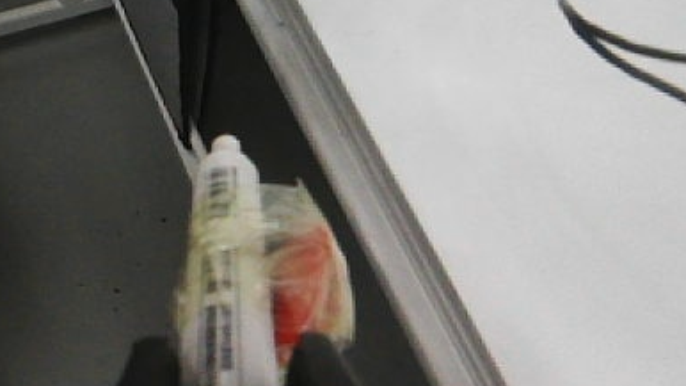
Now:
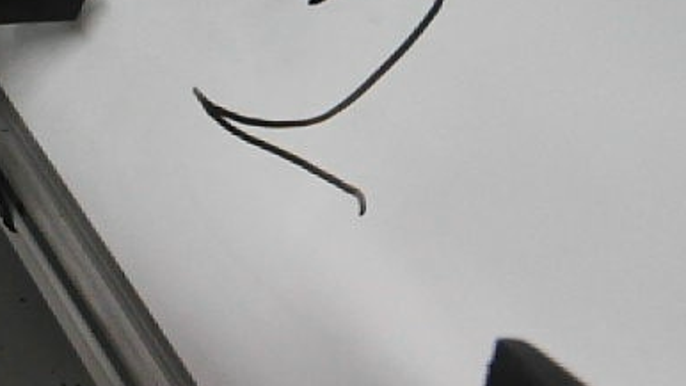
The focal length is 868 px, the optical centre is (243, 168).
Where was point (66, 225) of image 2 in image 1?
[347, 144]
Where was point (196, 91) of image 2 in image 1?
[562, 2]
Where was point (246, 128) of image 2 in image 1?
[630, 57]
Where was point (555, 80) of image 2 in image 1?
out of view
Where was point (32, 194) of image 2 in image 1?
[308, 102]
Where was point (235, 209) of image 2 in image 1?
[596, 159]
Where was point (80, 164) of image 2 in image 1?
[376, 75]
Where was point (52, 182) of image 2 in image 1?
[334, 91]
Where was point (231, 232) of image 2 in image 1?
[585, 187]
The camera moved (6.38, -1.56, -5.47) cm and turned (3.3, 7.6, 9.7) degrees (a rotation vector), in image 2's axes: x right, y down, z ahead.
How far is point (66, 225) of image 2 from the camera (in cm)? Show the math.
Same point in image 1: (347, 144)
Lens distortion: small
Without the rotation = (347, 144) rotated by (-3.3, -7.6, -9.7) degrees = (231, 186)
Disparity in x = 231 - 66 = 165 px
Pixels from centre = 231 - 243 = -12 px
Depth = (focal length * move right - pixels from centre * move ahead) / disparity = (868 * 6.38 - (-12) * (-5.47)) / 165 = (5537.84 - 65.64) / 165 = 5472.2 / 165 = 33.2 cm
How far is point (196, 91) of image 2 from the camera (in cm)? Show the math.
Same point in image 1: (562, 2)
Lens distortion: small
Without the rotation = (562, 2) rotated by (-3.3, -7.6, -9.7) degrees = (408, 19)
Disparity in x = 408 - 196 = 212 px
Pixels from centre = 408 - 243 = 165 px
Depth = (focal length * move right - pixels from centre * move ahead) / disparity = (868 * 6.38 - 165 * (-5.47)) / 212 = (5537.84 - (-902.55)) / 212 = 6440.39 / 212 = 30.4 cm
